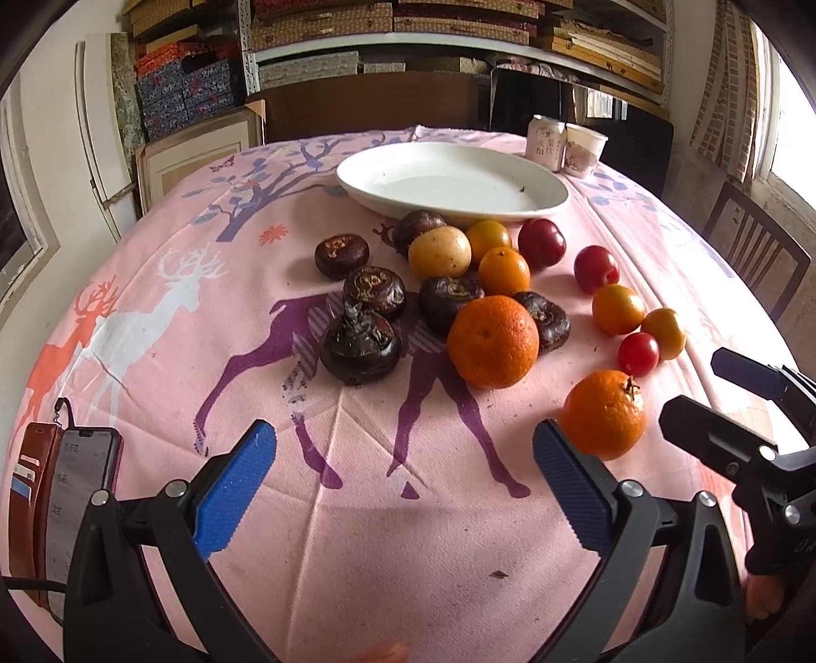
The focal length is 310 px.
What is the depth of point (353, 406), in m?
0.157
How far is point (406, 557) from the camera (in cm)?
10.4
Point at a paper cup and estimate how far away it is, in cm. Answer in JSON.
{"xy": [585, 144], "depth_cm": 36.1}
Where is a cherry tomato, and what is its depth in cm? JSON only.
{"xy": [638, 353], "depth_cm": 15.0}
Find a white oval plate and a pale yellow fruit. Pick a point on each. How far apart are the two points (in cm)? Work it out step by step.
White oval plate: at (465, 182), depth ~ 34.2 cm
Pale yellow fruit: at (440, 252), depth ~ 19.2 cm
Offset across the image ~ 14.2 cm
Depth offset = 34.2 - 19.2 = 15.0 cm
Straight-line distance = sqrt(offset across the image**2 + depth offset**2) = sqrt(14.2**2 + 15.0**2) = 20.7 cm
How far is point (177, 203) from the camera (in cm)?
36.0
